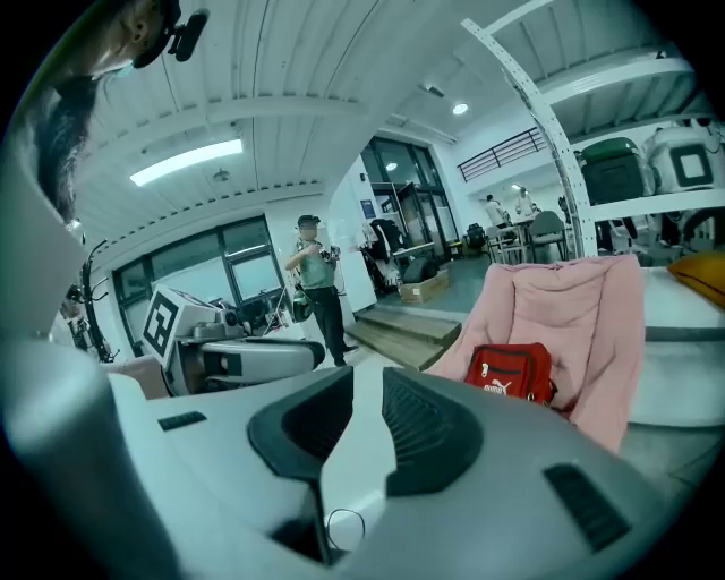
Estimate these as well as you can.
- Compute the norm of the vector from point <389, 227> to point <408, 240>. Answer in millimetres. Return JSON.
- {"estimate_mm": 693}
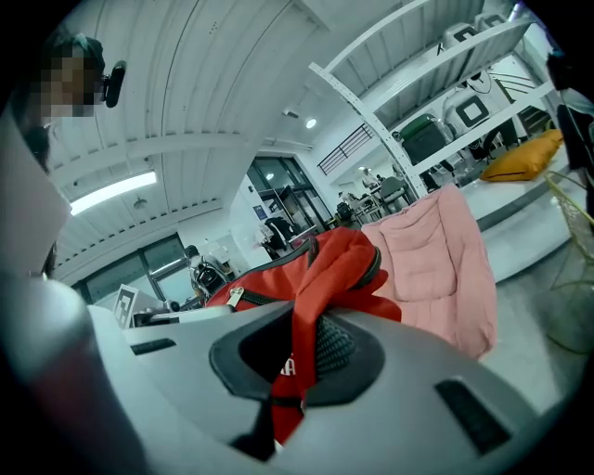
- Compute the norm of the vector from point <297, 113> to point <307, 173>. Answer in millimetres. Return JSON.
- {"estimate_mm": 2584}
